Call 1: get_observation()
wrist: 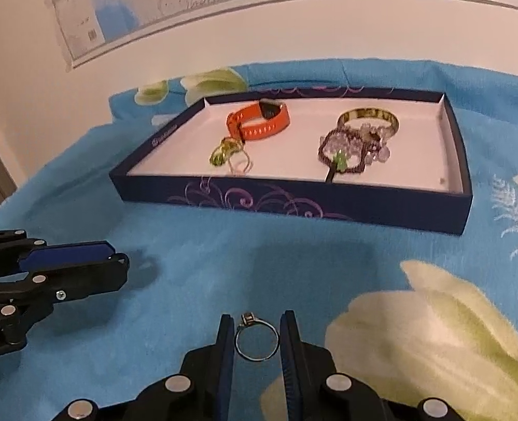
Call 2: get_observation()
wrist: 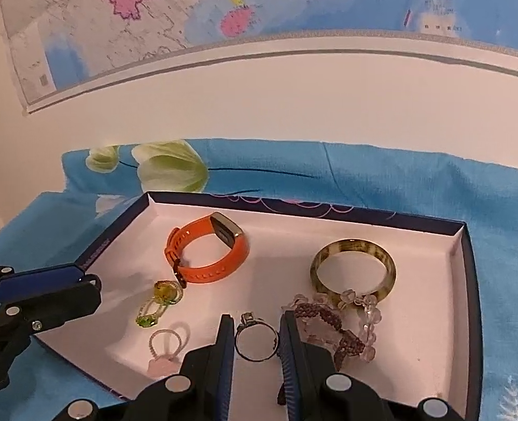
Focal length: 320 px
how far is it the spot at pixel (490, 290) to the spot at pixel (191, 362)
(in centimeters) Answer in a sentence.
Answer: Going straight from the spot at pixel (490, 290) to the spot at pixel (191, 362) covers 21.3 cm.
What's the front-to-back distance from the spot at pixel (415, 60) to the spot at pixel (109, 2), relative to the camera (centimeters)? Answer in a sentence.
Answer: Measured from the camera, the spot at pixel (109, 2) sits behind the spot at pixel (415, 60) by 7.6 cm.
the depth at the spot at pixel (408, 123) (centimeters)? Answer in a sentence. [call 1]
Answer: As far as I can tell, the spot at pixel (408, 123) is 29.3 cm from the camera.
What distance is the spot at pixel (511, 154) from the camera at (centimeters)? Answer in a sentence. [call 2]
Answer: Relative to the camera, the spot at pixel (511, 154) sits at a depth of 23.1 cm.
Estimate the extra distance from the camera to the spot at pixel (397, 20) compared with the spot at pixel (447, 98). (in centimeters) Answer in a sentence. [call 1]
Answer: The spot at pixel (397, 20) sits deeper in the scene than the spot at pixel (447, 98), by 5.5 cm.
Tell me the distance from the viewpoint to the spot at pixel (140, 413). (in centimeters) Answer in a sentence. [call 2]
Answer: The image puts the spot at pixel (140, 413) at a depth of 6.0 cm.
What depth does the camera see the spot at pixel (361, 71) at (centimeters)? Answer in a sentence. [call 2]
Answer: The range from the camera to the spot at pixel (361, 71) is 26.4 cm.
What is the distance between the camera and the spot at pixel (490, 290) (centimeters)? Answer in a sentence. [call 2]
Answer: Relative to the camera, the spot at pixel (490, 290) sits at a depth of 18.3 cm.
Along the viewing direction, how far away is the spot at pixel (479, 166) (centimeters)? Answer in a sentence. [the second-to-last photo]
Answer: The spot at pixel (479, 166) has a depth from the camera of 22.2 cm.
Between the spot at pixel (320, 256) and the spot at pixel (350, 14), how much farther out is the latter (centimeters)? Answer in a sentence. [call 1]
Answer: The extra depth of the spot at pixel (350, 14) over the spot at pixel (320, 256) is 15.7 cm.
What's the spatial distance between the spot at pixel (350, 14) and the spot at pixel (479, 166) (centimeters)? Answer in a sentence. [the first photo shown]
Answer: Taking depth into account, the spot at pixel (350, 14) and the spot at pixel (479, 166) are 25.6 cm apart.
